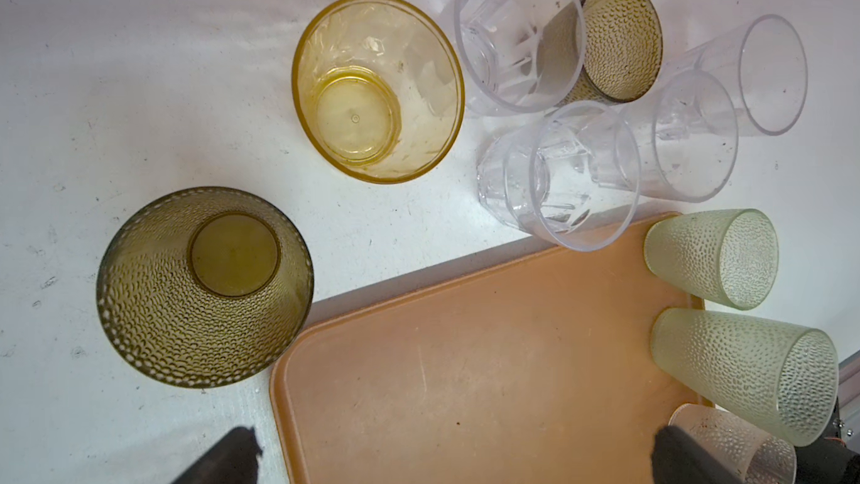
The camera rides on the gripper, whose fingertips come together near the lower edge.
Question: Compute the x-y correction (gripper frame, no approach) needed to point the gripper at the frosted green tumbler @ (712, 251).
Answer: Right: 7.8 in, then down: 3.1 in

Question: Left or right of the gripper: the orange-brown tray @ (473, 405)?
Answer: Right

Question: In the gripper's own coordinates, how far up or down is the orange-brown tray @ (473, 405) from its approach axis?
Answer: Down: 7.1 in

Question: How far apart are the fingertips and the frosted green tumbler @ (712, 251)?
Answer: About 11.7 in

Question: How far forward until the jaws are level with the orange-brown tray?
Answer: About 6.5 in

